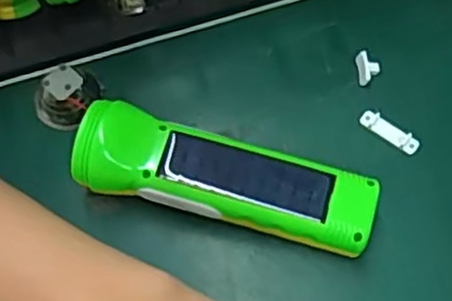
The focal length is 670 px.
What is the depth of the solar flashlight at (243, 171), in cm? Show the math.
Edge pixels: (74, 134), (377, 213)
Physical size ≈ 17.4 cm
Size in pixels = √((377 - 74)² + (213 - 134)²) = 313 px
Depth = focal length · physical size / size in pixels = 670 · 17.4 / 313 = 37.2 cm
